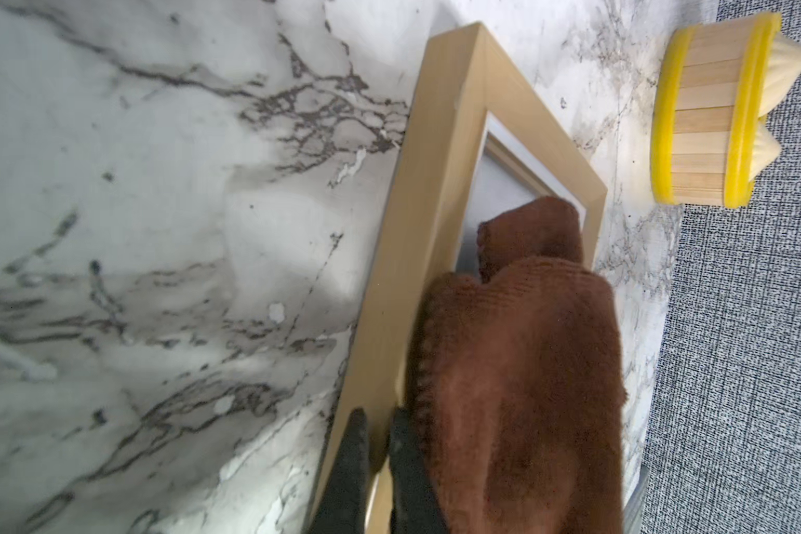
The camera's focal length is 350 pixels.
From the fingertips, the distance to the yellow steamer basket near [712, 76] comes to 40.8 centimetres.
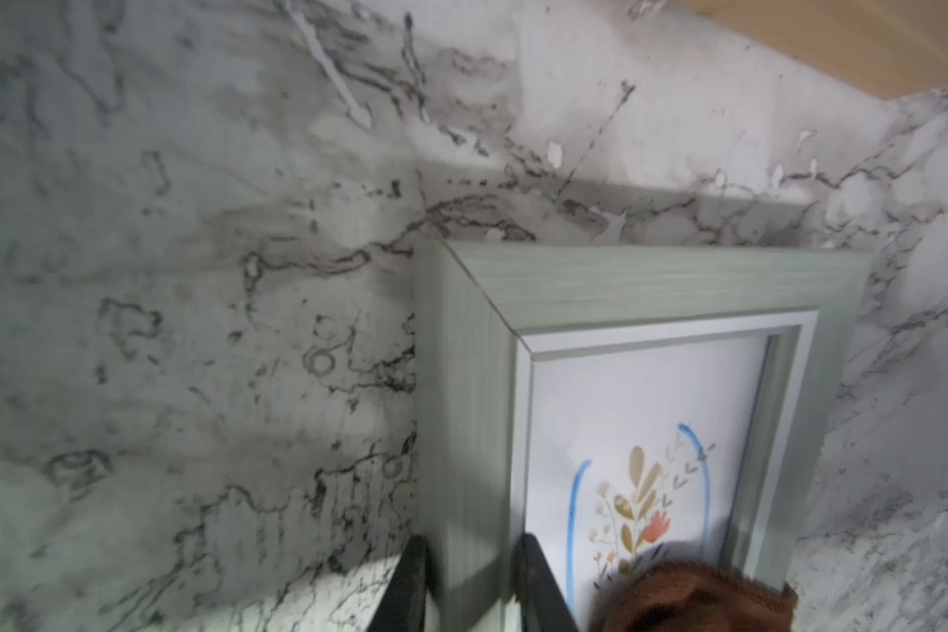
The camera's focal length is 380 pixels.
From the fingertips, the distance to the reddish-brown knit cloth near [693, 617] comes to 8.3 centimetres.
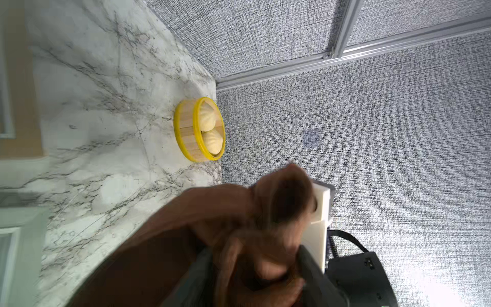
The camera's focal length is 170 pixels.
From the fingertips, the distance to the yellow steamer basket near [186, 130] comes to 35.6 centimetres.
